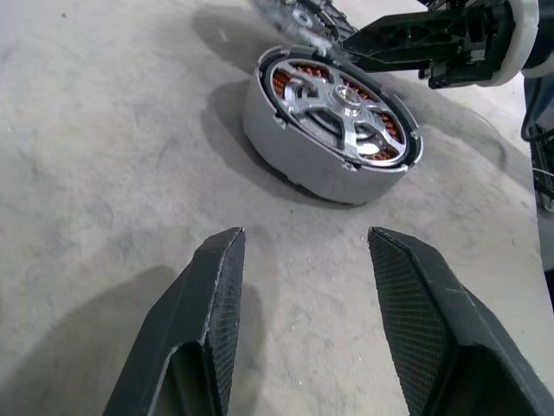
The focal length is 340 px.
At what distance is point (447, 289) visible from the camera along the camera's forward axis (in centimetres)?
6.8

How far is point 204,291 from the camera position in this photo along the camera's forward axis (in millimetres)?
73

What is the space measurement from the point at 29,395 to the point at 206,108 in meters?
0.133

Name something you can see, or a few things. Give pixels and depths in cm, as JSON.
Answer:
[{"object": "housing", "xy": [303, 159], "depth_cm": 15.2}]

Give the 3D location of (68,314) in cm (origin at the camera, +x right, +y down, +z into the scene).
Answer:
(-5.8, 3.0, 9.5)

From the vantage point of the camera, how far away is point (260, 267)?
130mm

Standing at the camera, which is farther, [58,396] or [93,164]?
[93,164]

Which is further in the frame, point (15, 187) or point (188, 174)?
point (188, 174)

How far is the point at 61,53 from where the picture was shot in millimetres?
156

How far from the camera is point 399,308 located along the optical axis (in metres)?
0.085

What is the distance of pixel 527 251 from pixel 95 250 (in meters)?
0.240

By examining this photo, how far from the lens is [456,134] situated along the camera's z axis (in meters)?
0.271

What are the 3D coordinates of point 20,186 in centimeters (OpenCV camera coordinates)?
(-8.5, -0.7, 11.1)

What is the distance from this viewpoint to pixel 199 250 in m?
0.099

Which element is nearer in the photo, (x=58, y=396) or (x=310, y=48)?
(x=58, y=396)

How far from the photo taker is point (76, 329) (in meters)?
0.093

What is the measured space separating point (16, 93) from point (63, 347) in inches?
4.14

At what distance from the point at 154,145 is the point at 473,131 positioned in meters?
0.270
